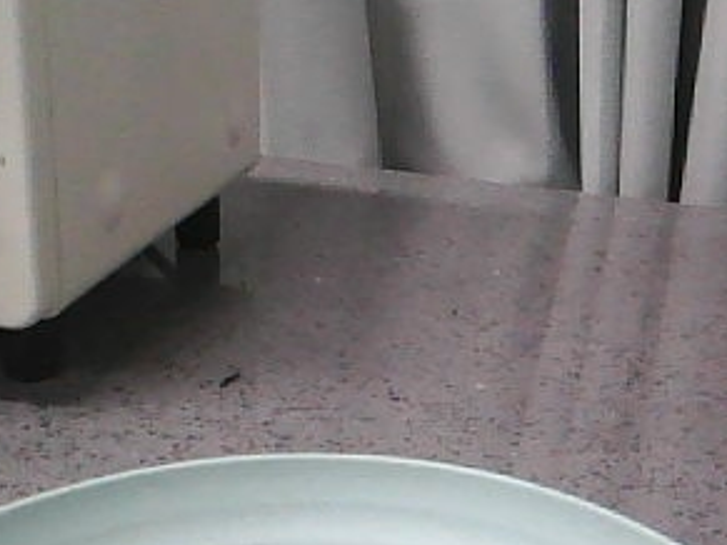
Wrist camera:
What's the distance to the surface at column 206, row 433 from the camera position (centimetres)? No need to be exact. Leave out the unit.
38
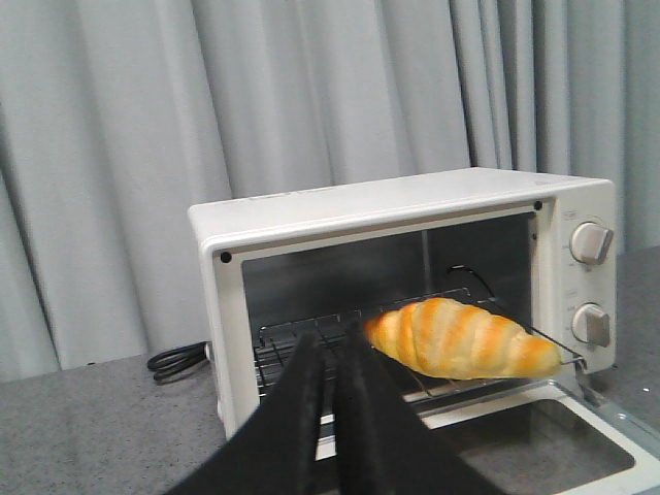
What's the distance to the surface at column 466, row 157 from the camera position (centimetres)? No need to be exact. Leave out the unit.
81
